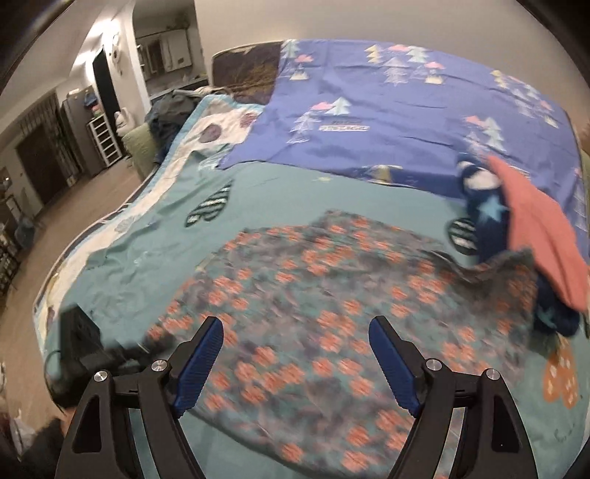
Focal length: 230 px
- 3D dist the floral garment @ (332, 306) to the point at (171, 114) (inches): 40
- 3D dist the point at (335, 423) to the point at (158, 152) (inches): 43
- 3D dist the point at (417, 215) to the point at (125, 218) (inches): 34
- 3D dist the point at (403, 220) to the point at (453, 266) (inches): 4
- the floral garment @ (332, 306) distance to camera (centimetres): 23
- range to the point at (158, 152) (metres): 0.80
